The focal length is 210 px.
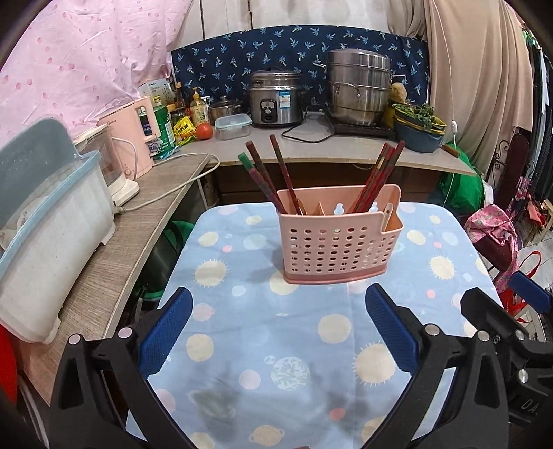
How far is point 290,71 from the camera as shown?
74.3cm

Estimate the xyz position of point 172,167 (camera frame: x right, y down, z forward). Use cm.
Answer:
(-32.7, -17.8, 59.3)

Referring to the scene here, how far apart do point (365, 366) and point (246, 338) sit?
0.574 feet

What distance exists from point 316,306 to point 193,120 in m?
1.001

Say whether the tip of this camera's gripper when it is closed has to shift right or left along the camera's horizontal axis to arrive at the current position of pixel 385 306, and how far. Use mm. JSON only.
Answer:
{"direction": "right", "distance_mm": 51}

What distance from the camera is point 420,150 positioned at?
0.669m

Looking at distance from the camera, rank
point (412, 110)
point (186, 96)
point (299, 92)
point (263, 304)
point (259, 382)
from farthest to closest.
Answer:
point (186, 96)
point (299, 92)
point (412, 110)
point (263, 304)
point (259, 382)

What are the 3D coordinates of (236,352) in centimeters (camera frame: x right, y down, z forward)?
(-5.8, 18.3, 26.1)

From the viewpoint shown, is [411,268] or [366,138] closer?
[411,268]

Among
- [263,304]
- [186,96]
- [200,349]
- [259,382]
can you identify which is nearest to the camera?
[259,382]

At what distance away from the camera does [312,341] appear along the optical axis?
0.266m

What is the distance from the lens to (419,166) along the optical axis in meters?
0.604

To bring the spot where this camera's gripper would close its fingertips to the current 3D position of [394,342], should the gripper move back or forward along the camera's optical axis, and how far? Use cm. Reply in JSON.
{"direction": "back", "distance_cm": 5.8}

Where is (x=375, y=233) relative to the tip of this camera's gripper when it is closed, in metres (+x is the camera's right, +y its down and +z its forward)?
(0.134, -0.022, 0.137)

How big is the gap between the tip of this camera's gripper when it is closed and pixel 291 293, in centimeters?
21.7

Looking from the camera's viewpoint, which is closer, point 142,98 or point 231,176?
point 142,98

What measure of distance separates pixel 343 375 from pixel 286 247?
20.0 cm

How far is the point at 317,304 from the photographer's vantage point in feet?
1.020

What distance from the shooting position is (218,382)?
22.4 centimetres

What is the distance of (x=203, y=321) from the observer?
11.78 inches

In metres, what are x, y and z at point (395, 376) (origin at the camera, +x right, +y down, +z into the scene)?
(0.163, 0.211, 0.203)

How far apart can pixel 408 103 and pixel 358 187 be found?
925 mm

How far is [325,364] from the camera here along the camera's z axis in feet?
0.782

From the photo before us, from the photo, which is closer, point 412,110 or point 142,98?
point 142,98

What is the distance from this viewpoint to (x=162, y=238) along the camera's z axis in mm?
577

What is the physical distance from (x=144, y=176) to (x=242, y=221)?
0.388m

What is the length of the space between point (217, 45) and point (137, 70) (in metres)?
0.442
